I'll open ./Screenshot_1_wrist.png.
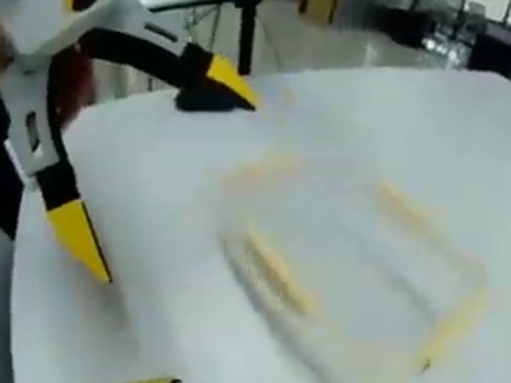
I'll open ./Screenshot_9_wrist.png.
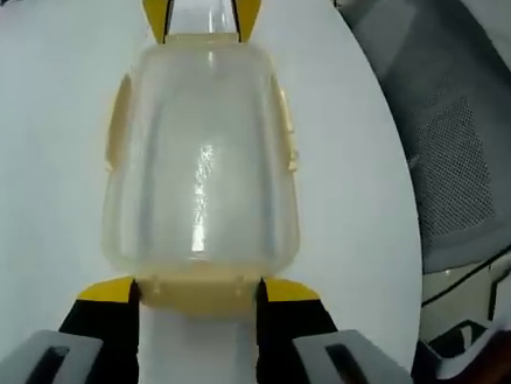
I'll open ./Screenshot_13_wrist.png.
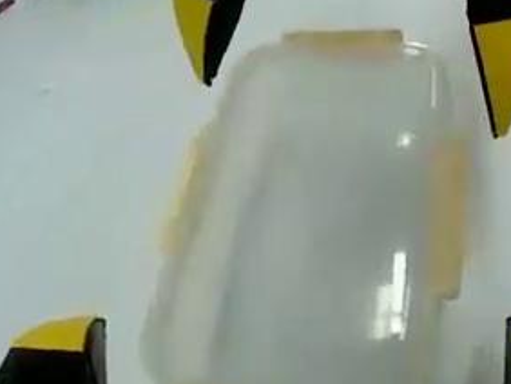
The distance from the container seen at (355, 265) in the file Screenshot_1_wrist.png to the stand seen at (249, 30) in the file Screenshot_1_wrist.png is seven hundred eleven millimetres.
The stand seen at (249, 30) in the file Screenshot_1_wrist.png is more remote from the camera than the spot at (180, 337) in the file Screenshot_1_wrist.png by five hundred eighty-two millimetres.
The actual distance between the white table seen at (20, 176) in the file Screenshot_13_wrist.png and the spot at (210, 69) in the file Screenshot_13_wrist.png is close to two hundred seventy-eight millimetres.
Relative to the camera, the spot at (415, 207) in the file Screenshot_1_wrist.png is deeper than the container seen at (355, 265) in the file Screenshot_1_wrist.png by sixty millimetres.
